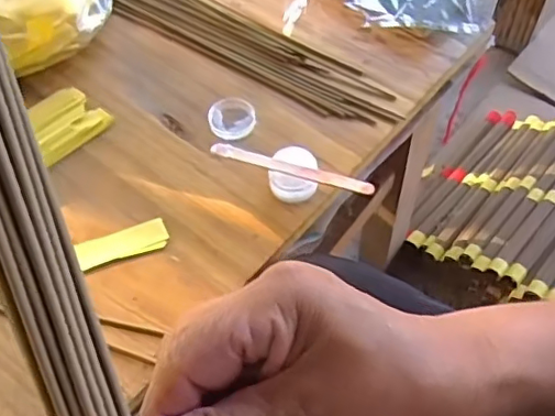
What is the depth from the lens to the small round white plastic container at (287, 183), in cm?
46.5
